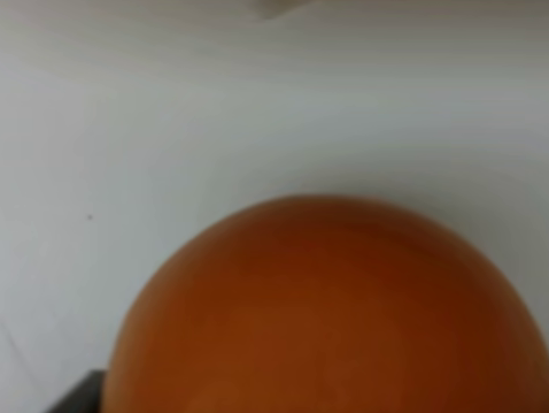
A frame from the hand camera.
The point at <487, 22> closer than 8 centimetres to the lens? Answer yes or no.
no
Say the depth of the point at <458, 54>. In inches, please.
Its depth is about 5.9 inches.
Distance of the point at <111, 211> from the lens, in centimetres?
Approximately 14.6 centimetres.
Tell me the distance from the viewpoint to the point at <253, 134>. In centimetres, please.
It's roughly 14.8 centimetres from the lens.
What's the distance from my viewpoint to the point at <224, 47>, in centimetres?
Looks like 15.3 centimetres.
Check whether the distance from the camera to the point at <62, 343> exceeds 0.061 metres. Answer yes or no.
yes
